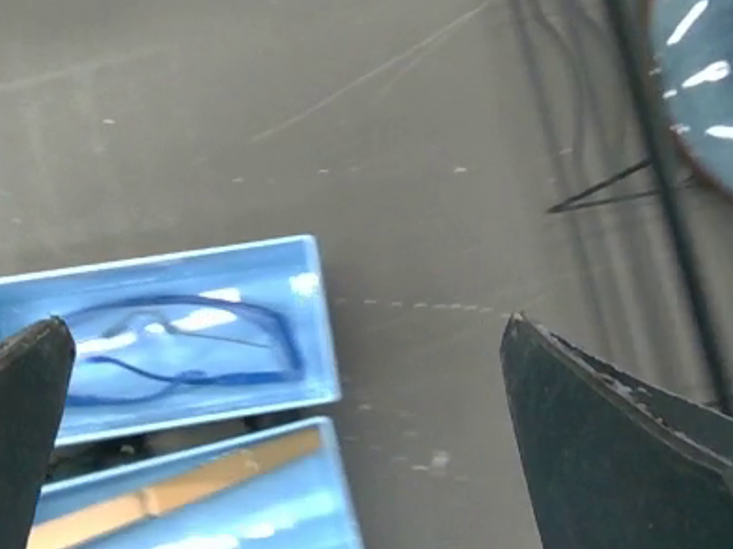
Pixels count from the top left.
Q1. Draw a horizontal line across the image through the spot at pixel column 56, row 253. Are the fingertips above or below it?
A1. below

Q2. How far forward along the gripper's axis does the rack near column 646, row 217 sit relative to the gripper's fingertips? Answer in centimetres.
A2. 19.8 cm

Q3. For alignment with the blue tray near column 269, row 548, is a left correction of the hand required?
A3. yes

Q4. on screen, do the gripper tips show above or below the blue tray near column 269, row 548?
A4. above

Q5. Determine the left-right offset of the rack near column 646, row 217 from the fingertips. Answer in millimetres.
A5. 201 mm to the right

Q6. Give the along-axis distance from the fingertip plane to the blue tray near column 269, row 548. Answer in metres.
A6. 0.038 m

